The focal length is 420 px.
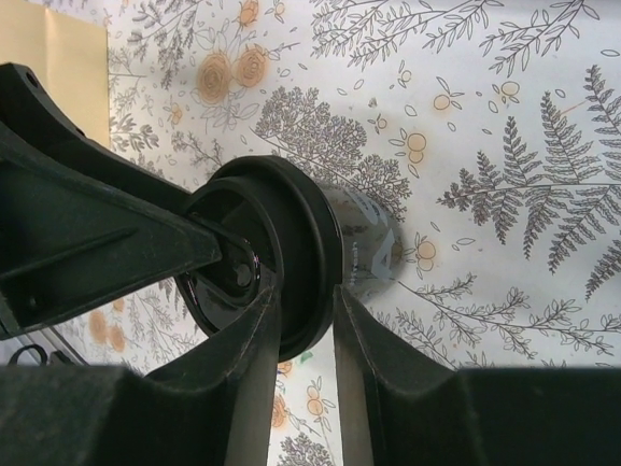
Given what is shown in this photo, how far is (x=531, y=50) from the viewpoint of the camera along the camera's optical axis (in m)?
0.20

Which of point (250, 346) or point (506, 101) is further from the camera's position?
point (506, 101)

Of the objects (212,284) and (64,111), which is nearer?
(212,284)

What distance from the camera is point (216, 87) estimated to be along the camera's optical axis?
1.080 ft

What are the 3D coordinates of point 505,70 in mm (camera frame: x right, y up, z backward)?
(95, 79, -206)

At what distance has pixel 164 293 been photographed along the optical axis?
384 millimetres

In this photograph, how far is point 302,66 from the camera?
0.28m

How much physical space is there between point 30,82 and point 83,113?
0.23 meters

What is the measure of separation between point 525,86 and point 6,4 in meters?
0.41

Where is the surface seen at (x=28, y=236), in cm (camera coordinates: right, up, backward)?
(-10.7, -0.1, -15.9)

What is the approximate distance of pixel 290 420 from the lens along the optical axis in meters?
0.30

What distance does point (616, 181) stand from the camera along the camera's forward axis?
0.18 meters

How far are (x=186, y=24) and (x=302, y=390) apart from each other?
11.88 inches

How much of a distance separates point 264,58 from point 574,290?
9.42 inches

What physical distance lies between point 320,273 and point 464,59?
0.460 ft

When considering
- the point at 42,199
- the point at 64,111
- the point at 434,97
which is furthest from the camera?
the point at 64,111

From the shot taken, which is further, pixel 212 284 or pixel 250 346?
pixel 212 284

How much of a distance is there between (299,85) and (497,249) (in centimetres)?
16.2

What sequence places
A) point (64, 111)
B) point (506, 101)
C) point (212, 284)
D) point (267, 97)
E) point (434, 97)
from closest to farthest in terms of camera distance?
1. point (212, 284)
2. point (506, 101)
3. point (434, 97)
4. point (267, 97)
5. point (64, 111)

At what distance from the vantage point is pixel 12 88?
19.0cm

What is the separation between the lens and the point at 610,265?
0.18m

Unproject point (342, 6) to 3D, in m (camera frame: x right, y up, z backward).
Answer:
(0.020, 0.138, -0.259)

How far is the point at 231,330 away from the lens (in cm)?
10.0
